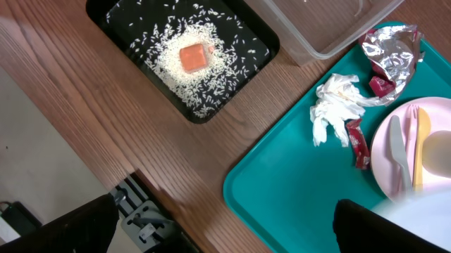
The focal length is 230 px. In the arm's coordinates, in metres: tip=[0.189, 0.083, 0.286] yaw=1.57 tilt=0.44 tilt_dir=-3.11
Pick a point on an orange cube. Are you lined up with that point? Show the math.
Orange cube: at (193, 58)
Going straight down, the gripper lands at: (227, 143)
Error right in the image: about -0.055 m
Error up in the image: about 0.135 m
Image right, in the arm's axes = (cos(yaw), sin(yaw)) = (cos(1.57), sin(1.57)) = (0.001, 1.000)
Image up, in the arm's axes = (-sin(yaw), cos(yaw)) = (-1.000, 0.001)
Move = error right * image right + error up * image up = -0.055 * (0.001, 1.000) + 0.135 * (-1.000, 0.001) = (-0.135, -0.055) m
Goal = tip + move = (0.189, 0.083) + (-0.135, -0.055) = (0.054, 0.028) m
Distance to move = sqrt((-0.135)^2 + (-0.055)^2) = 0.146 m
Lined up (within 0.02 m)? 0.146 >= 0.02, so no
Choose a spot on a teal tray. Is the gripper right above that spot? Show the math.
Teal tray: at (289, 181)
Going straight down, the gripper lands at: (227, 143)
Error right in the image: about 0.105 m
Error up in the image: about -0.063 m
Image right, in the arm's axes = (cos(yaw), sin(yaw)) = (cos(1.57), sin(1.57)) = (0.001, 1.000)
Image up, in the arm's axes = (-sin(yaw), cos(yaw)) = (-1.000, 0.001)
Move = error right * image right + error up * image up = 0.105 * (0.001, 1.000) + (-0.063) * (-1.000, 0.001) = (0.063, 0.105) m
Goal = tip + move = (0.189, 0.083) + (0.063, 0.105) = (0.252, 0.188) m
Distance to move = sqrt(0.063^2 + 0.105^2) = 0.122 m
Lined up (within 0.02 m)? 0.122 >= 0.02, so no
